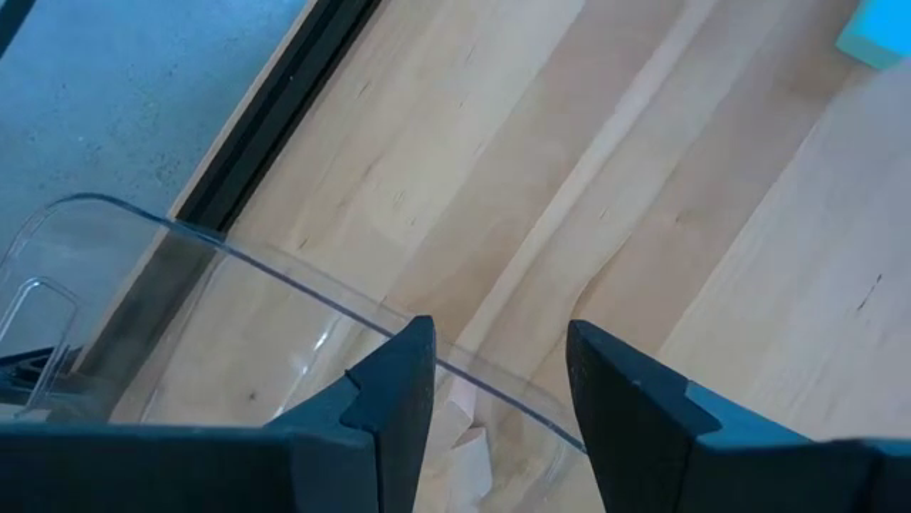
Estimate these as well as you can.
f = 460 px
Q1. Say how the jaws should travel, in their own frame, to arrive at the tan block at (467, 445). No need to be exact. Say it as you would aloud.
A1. left one centimetre, down thirteen centimetres and forward eleven centimetres

